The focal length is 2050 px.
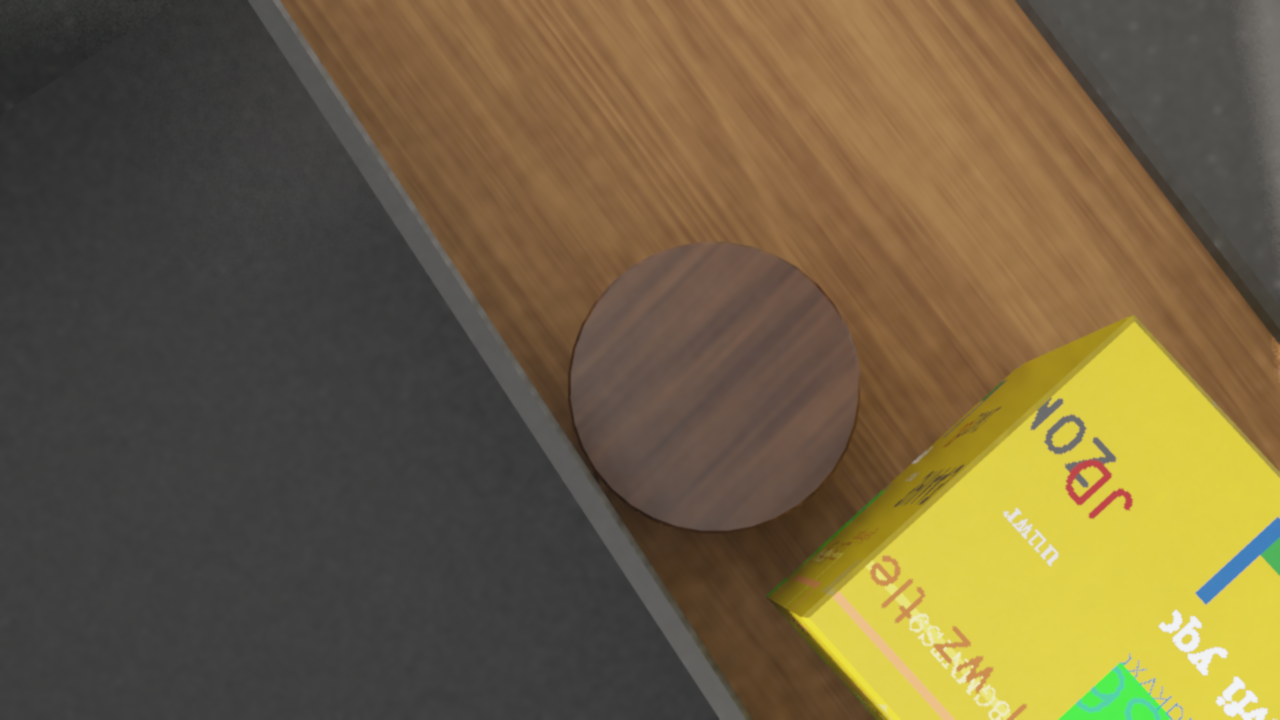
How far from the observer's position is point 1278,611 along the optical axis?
0.937 ft

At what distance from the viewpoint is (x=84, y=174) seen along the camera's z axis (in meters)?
0.383

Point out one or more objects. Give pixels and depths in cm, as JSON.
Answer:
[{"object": "cylinder", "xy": [714, 387], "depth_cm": 35.0}]

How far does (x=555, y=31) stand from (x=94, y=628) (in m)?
0.140

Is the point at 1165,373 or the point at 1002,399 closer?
the point at 1165,373

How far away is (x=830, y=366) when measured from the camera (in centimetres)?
35.0

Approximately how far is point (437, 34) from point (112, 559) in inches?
4.52

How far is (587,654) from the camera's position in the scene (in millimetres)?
375

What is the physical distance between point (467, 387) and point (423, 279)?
0.022 meters

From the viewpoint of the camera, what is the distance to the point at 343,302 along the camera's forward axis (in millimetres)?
380

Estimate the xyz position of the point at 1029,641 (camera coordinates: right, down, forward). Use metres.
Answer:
(0.054, 0.039, 0.286)

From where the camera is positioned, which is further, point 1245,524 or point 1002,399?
point 1002,399

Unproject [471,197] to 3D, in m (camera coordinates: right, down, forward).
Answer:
(-0.032, -0.030, 0.385)

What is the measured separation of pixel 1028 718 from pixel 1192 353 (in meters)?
0.120

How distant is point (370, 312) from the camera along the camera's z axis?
0.380 metres

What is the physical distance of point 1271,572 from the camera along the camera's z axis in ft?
0.939

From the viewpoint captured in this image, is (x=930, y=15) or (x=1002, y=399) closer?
(x=1002, y=399)

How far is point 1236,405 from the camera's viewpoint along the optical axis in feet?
1.249
